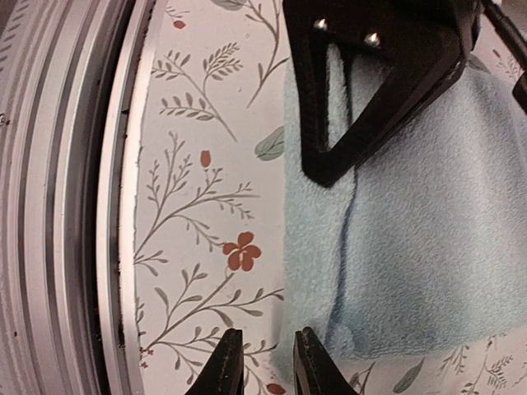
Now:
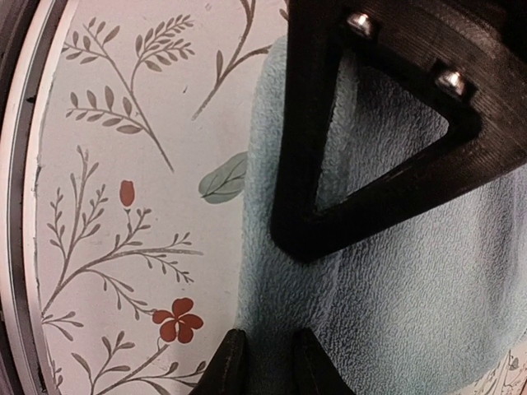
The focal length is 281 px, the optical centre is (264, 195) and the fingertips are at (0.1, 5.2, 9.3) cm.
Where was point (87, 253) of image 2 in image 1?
[176, 202]
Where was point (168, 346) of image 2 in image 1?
[234, 274]
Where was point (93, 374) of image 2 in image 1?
[170, 306]
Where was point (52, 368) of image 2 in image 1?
[136, 305]
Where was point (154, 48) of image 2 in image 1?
[216, 66]
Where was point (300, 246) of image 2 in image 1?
[322, 175]
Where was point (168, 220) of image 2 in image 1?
[234, 175]
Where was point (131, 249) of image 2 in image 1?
[208, 197]
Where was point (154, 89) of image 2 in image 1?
[219, 91]
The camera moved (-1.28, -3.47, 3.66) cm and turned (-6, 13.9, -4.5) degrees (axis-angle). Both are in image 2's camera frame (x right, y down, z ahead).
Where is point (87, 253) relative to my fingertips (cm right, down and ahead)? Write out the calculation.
In image 1: (176, 202)
Lens distortion: too large to triangulate
Estimated depth ≈ 8.3 cm
Right of the camera ≈ -6.2 cm
Down from the camera ≈ 2.0 cm
Offset = (right, down, depth) − fingertips = (-6.2, 2.0, 8.3) − (0.1, 5.2, 9.3) = (-6.3, -3.2, -1.0) cm
If I closed now, would that point be between the fingertips? no
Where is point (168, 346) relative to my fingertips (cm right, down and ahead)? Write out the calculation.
In image 1: (234, 274)
Lens distortion: too large to triangulate
Estimated depth ≈ 9.1 cm
Right of the camera ≈ -3.6 cm
Down from the camera ≈ 5.6 cm
Offset = (right, down, depth) − fingertips = (-3.6, 5.6, 9.1) − (0.1, 5.2, 9.3) = (-3.7, 0.4, -0.2) cm
If I closed now, would that point be between the fingertips? maybe
